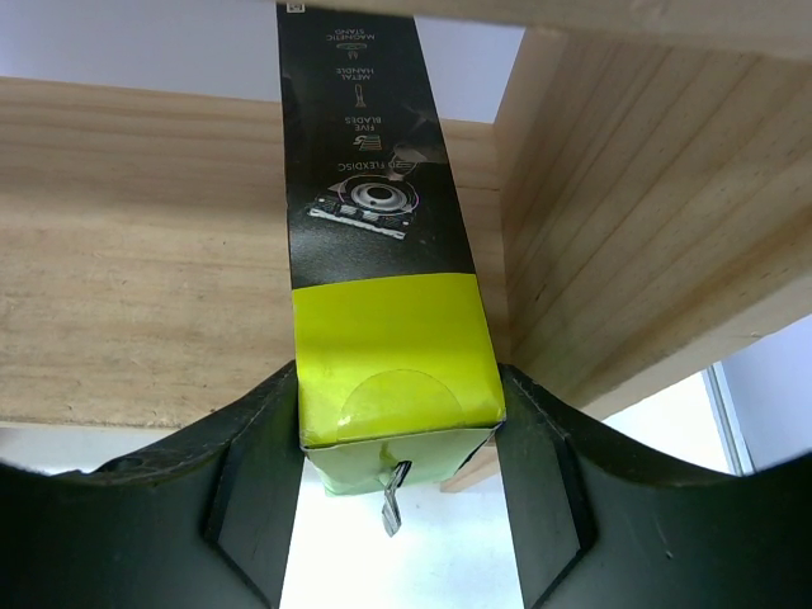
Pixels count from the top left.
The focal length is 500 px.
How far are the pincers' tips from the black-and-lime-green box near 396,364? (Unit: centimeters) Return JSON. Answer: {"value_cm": 2.1}
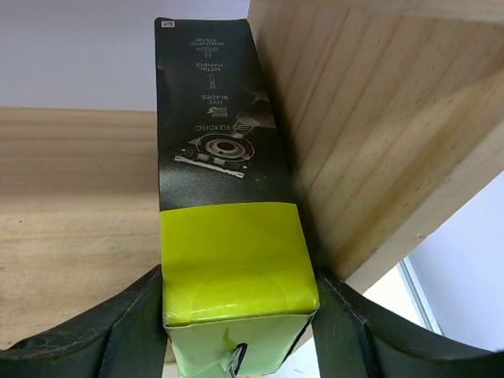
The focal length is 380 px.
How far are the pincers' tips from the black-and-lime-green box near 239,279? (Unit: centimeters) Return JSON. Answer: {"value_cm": 2.0}
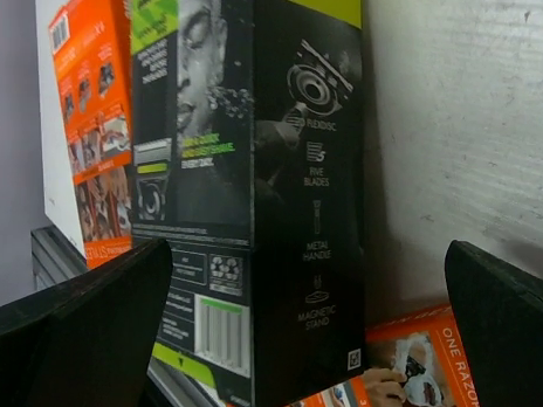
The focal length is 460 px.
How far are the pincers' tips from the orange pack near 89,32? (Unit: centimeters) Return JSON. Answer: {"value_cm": 21.0}
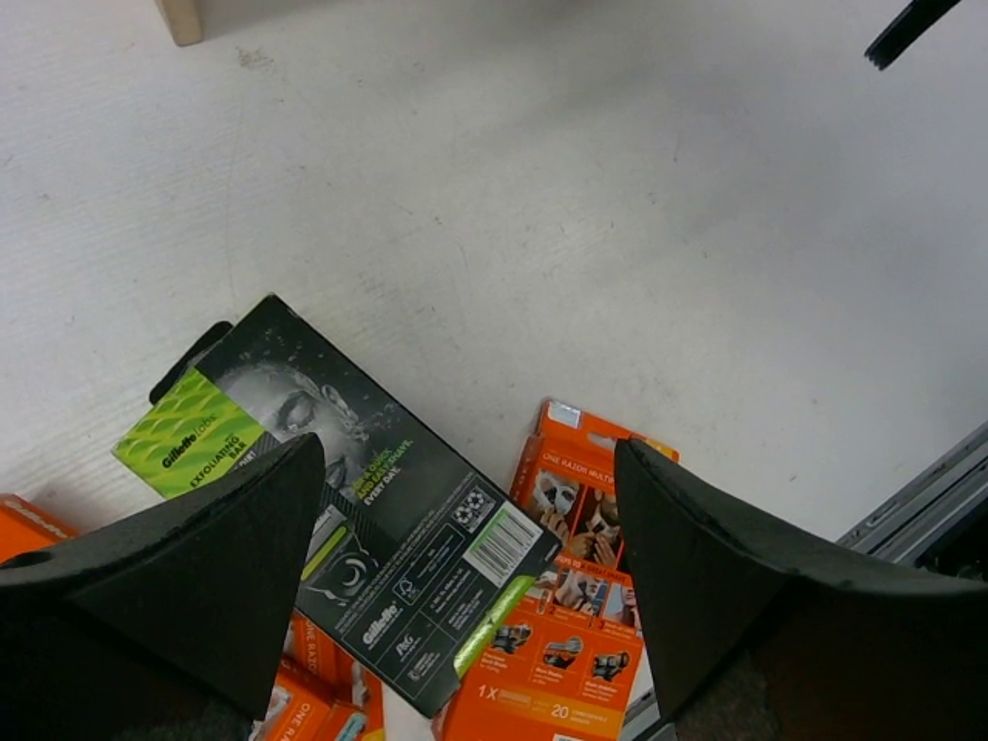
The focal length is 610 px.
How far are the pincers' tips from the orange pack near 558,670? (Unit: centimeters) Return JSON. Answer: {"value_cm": 23.5}
